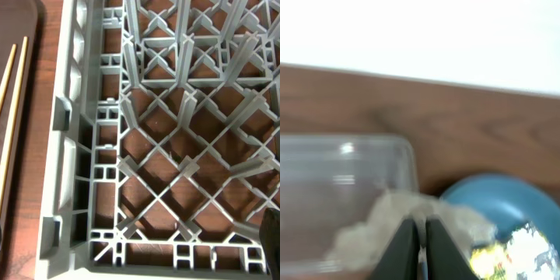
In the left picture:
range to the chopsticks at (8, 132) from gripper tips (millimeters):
258
